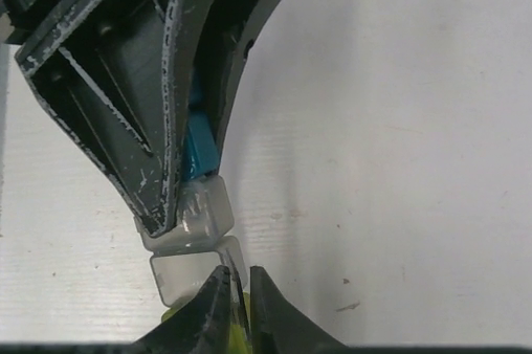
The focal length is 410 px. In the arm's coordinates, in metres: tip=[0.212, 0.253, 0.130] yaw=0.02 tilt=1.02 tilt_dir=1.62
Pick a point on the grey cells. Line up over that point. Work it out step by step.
Grey cells: pixel (183, 273)
Spot straight below the gripper: (251, 279)
Offset right in the image ≈ -0.026 m
Offset up in the image ≈ 0.001 m
Image right, in the arm's axes = (cos(yaw), sin(yaw)) = (cos(0.02), sin(0.02)) = (1.000, 0.020)
Image up, in the arm's axes = (-sin(yaw), cos(yaw)) = (-0.020, 1.000)
Move = offset right × image right + offset up × image up = -0.026 × (1.000, 0.020) + 0.001 × (-0.020, 1.000) = (-0.026, 0.000) m
New position = tip + move = (0.212, 0.253) + (-0.026, 0.000) = (0.186, 0.253) m
Distance to move = √((-0.026)² + 0.000²) = 0.026 m
Lined up before moving (within 0.02 m)? 0.026 ≥ 0.02, so no
